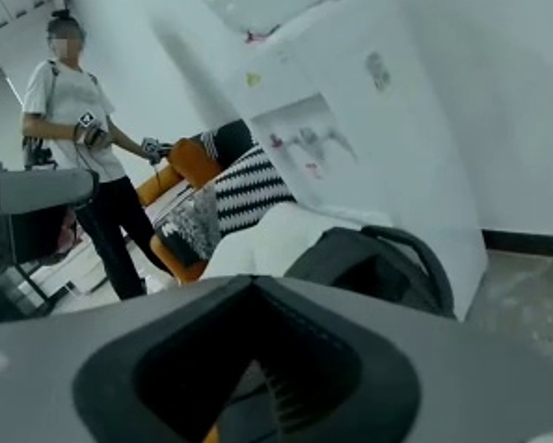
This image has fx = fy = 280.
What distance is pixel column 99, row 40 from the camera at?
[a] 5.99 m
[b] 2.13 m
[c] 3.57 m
b
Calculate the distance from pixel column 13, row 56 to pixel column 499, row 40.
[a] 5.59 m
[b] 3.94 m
b
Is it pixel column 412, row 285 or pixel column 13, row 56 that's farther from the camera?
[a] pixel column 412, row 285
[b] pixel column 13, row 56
b
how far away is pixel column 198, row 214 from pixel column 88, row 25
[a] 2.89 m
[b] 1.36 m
a
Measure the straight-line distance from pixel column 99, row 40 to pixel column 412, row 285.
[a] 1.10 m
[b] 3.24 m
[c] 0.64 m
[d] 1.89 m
b
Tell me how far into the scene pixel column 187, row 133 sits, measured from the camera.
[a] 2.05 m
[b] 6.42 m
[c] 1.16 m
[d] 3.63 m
a
